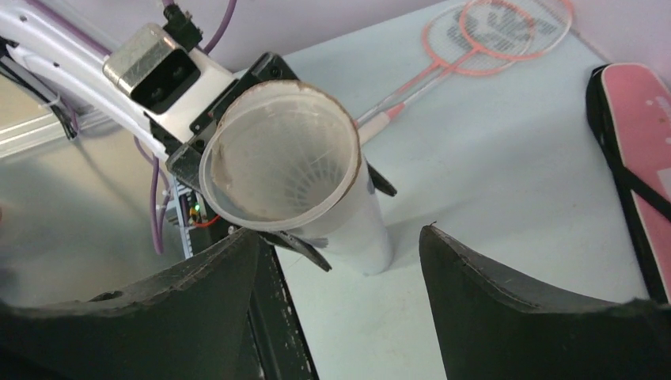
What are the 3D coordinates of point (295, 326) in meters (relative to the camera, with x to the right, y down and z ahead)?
(-0.060, 0.191, 0.476)

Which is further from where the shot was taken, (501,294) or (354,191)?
(354,191)

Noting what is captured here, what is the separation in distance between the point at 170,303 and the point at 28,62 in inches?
18.09

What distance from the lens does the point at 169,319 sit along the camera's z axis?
7.3 centimetres

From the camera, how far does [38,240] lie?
56.7 cm

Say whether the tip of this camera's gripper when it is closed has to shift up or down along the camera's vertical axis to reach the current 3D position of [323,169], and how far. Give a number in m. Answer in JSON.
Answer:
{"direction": "up", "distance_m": 0.028}

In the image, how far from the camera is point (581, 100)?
61.3 cm

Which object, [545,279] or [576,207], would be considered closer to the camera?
[545,279]

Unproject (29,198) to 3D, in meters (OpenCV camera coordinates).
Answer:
(-0.557, 0.014, 0.608)

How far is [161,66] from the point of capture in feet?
0.62

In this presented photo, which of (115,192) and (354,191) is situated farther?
(115,192)

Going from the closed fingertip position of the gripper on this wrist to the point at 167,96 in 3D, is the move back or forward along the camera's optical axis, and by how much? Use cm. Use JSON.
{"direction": "forward", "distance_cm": 6.5}

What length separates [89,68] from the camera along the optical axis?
33.0 cm

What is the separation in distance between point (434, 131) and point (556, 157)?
0.673 ft

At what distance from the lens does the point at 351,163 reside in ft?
0.45

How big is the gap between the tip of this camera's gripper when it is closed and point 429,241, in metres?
0.04

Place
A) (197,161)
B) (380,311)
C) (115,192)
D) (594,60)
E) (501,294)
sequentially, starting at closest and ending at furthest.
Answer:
(501,294) < (197,161) < (380,311) < (115,192) < (594,60)

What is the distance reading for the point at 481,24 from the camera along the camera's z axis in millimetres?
710

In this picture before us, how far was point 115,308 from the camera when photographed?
6.4 cm

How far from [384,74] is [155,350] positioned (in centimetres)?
67.7

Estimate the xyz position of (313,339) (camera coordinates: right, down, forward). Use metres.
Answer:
(-0.034, 0.205, 0.469)

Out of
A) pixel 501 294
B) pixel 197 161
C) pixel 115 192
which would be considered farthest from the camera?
pixel 115 192

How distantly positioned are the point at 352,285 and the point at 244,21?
0.55 meters

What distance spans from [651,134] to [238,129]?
68.0cm

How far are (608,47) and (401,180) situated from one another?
504mm

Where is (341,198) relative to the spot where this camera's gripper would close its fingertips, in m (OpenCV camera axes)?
(0.002, -0.015, -0.015)

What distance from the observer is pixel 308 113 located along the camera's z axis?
15.5 cm
